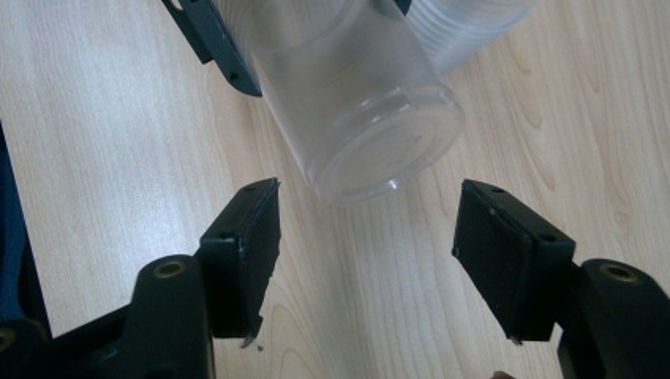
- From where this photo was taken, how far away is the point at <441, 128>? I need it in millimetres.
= 101
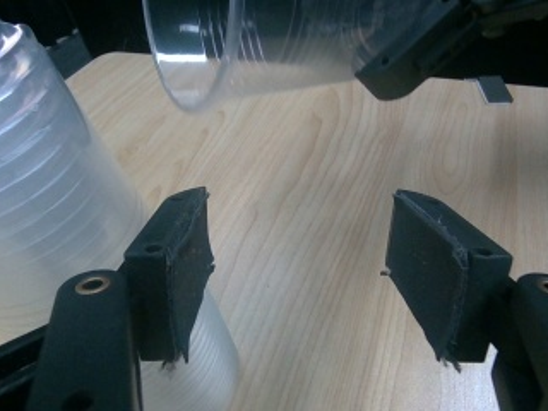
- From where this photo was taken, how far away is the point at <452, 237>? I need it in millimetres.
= 77
